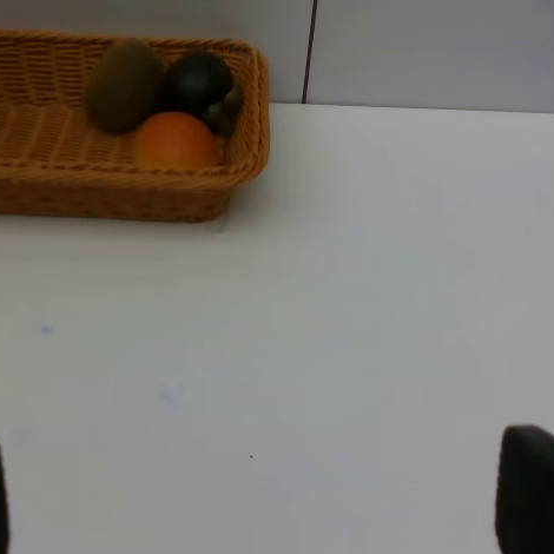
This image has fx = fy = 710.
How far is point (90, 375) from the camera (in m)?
0.498
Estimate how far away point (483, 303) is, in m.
0.549
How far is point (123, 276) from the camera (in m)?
0.564
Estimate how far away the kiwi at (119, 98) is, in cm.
64.4
